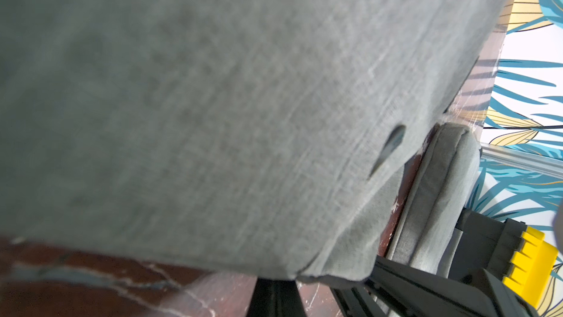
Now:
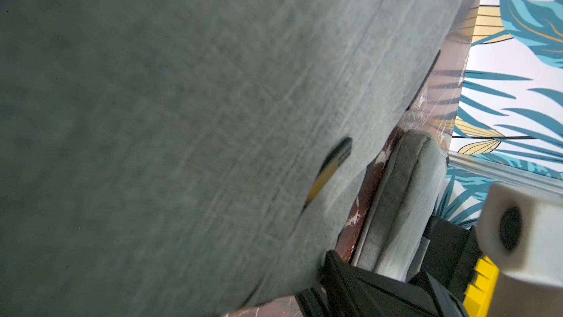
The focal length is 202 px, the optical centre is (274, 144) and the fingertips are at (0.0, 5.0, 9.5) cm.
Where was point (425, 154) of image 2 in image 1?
[463, 146]
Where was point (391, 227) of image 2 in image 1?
[430, 216]
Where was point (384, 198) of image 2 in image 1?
[422, 188]
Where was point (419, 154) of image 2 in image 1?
[457, 146]
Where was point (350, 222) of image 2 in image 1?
[390, 210]
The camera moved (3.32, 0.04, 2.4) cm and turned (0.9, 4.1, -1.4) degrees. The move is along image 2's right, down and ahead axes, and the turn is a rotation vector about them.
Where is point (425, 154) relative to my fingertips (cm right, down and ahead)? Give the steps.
Same point in image 1: (463, 146)
Lens distortion: small, but non-square pixels can throw off triangulation
Depth by eye ~ 20.3 cm
Right of the camera = (x - centre x) * depth / focal length = (425 - 274) * 20.3 / 202 = 15.2 cm
Down from the camera = (y - centre y) * depth / focal length = (154 - 144) * 20.3 / 202 = 1.0 cm
From the fingertips = (right, down, depth) - fingertips = (15.2, 1.0, 20.3) - (0.0, 5.0, 9.5) = (15.2, -4.0, 10.8) cm
Between the fingers? no
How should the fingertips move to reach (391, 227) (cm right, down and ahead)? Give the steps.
Same point in image 1: (430, 216)
Lens distortion: small
Without the rotation = (430, 216) rotated by (-0.9, -4.1, 1.4) degrees = (407, 219)
Disparity in x = 407 - 391 = 16 px
Pixels from centre = 407 - 274 = 133 px
Depth = (focal length * move right - pixels from centre * move ahead) / disparity = (202 * 3.32 - 133 * 2.4) / 16 = (670.64 - 319.2) / 16 = 351.44 / 16 = 22.0 cm
Right of the camera ~ 12.8 cm
Down from the camera ~ 8.5 cm
From the fingertips = (right, down, depth) - fingertips = (12.8, 8.5, 22.0) - (0.0, 5.0, 9.5) = (12.8, 3.5, 12.5) cm
Between the fingers? no
